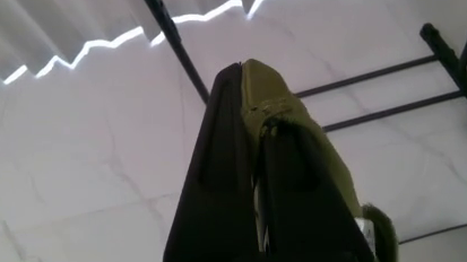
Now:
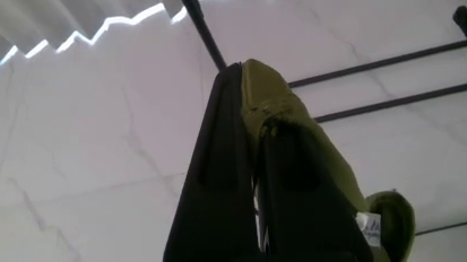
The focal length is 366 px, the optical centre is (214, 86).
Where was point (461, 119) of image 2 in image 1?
[433, 131]
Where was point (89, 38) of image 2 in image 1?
[69, 63]
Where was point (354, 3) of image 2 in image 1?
[327, 23]
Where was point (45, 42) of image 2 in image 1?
[24, 68]
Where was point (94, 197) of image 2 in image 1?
[76, 223]
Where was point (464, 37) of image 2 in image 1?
[431, 53]
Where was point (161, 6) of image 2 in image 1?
[139, 29]
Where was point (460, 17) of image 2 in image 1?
[426, 33]
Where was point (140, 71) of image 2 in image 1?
[121, 94]
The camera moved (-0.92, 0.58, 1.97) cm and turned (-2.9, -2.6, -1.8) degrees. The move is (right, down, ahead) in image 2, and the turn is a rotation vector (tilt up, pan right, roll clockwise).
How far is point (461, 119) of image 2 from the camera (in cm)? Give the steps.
Match in image 1: (433, 131)
Lens distortion: small
Without the rotation = (433, 131) rotated by (2.9, 2.6, 1.8) degrees = (454, 121)
Shift in x = 454 - 461 = -7 px, too small to triangulate
Depth by eye ≈ 97.5 cm
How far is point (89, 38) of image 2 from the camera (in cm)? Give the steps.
Match in image 1: (69, 63)
Lens distortion: small
Without the rotation = (69, 63) rotated by (2.9, 2.6, 1.8) degrees = (88, 41)
Shift in y = 41 - 38 = 3 px, too small to triangulate
Depth by eye ≈ 159.3 cm
